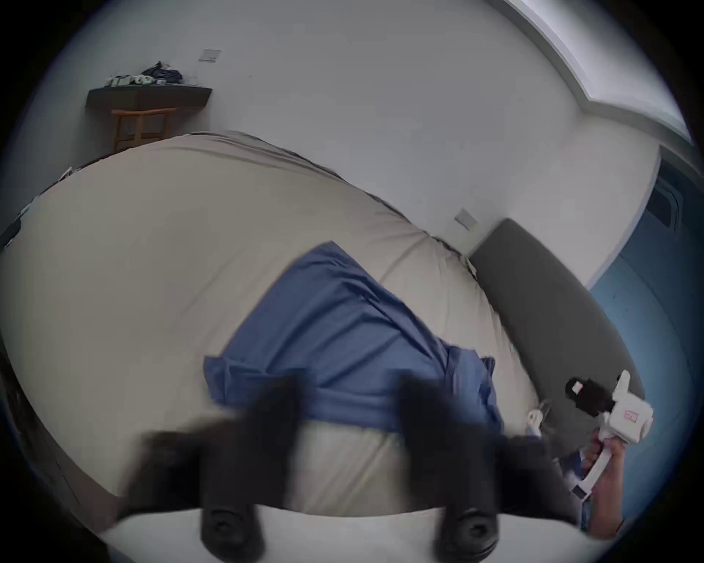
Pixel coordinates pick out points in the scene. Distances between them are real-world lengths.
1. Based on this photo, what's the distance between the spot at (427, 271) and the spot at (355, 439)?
approx. 28.6 inches
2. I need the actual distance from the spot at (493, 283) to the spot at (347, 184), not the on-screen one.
approx. 44.4 inches
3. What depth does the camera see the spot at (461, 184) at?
approx. 45.9 inches
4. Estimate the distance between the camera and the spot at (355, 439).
approx. 9.7 inches
